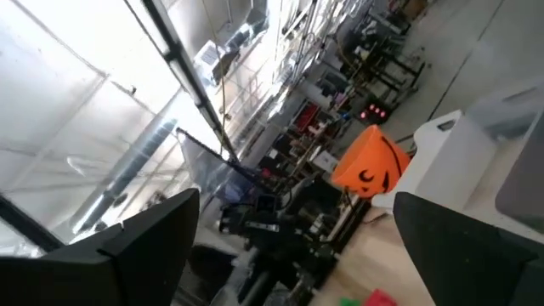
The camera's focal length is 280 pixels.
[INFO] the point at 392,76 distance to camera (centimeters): 485.9
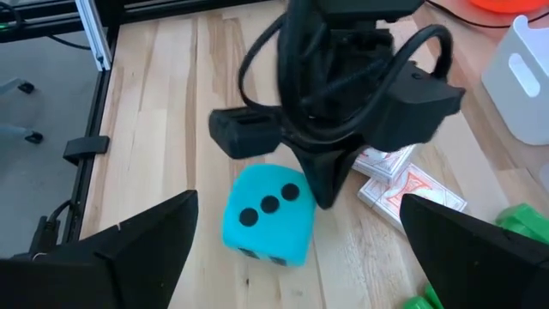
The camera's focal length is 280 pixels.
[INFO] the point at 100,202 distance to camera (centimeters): 34.8
